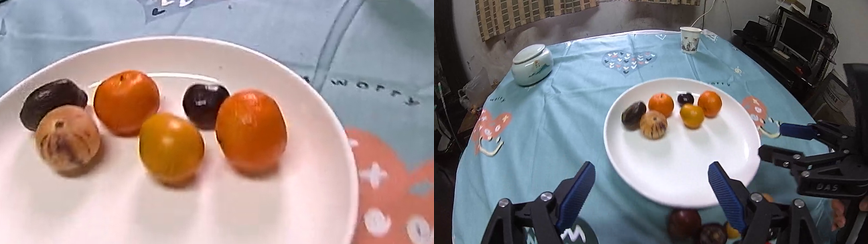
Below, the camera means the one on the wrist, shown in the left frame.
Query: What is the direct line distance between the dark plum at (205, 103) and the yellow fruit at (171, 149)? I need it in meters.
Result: 0.051m
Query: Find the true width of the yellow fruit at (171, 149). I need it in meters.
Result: 0.041m
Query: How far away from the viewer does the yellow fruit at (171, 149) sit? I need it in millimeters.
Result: 234mm
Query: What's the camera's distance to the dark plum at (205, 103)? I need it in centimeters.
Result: 26.7cm
